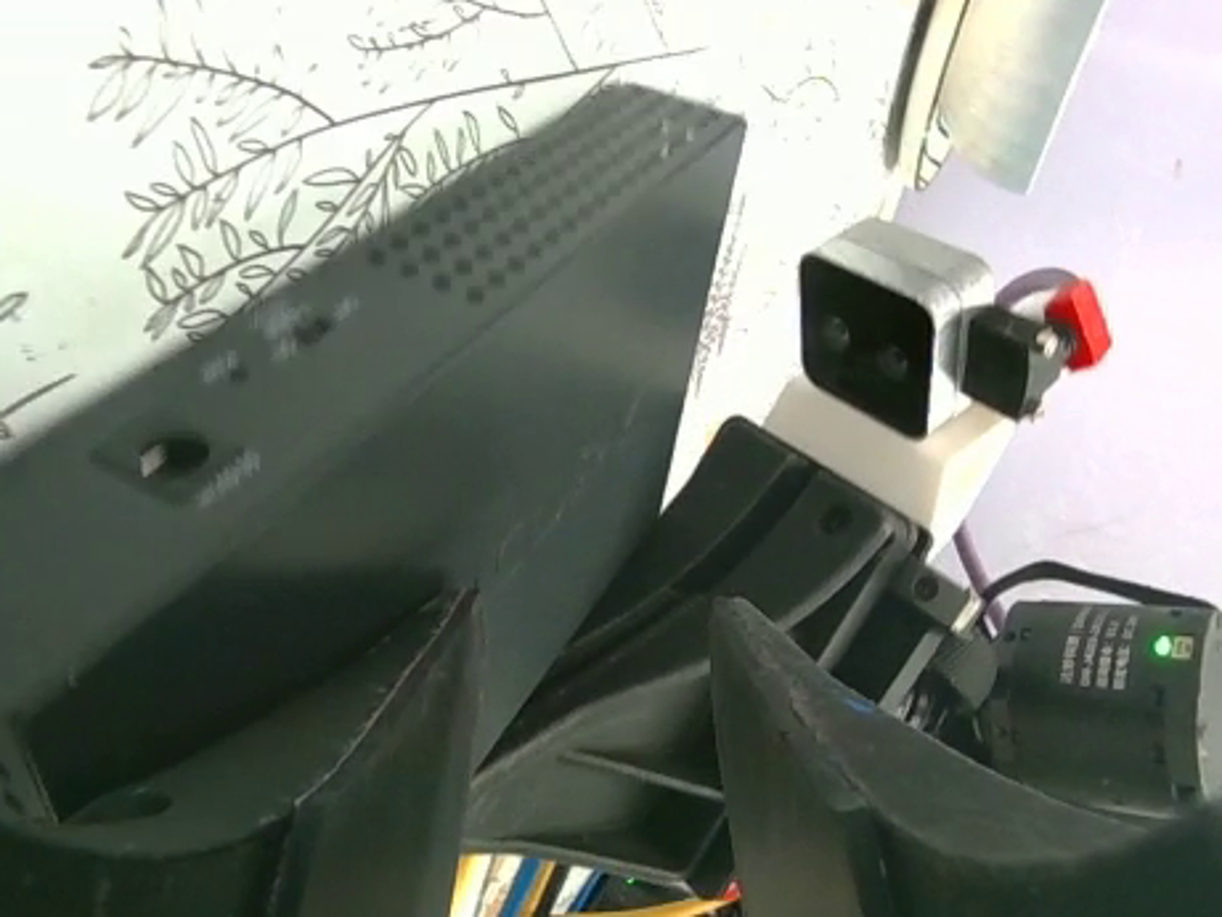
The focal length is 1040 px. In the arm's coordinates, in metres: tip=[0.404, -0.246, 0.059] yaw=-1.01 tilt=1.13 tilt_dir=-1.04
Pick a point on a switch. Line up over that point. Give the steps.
Switch: pixel (383, 425)
Going straight down, the gripper lands at: (477, 565)
Gap right in the image ≈ -0.012 m
Gap up in the image ≈ 0.043 m
Image right, in the arm's axes = (cos(yaw), sin(yaw)) = (cos(-1.01), sin(-1.01)) = (0.532, -0.847)
Image up, in the arm's axes = (-sin(yaw), cos(yaw)) = (0.847, 0.532)
Move = gap right × image right + gap up × image up = -0.012 × (0.532, -0.847) + 0.043 × (0.847, 0.532) = (0.030, 0.033) m
Target = tip + move = (0.404, -0.246) + (0.030, 0.033) = (0.434, -0.213) m
Length of the move = √(0.030² + 0.033²) = 0.045 m
Lined up to begin with (within 0.02 m)? 0.045 ≥ 0.02, so no
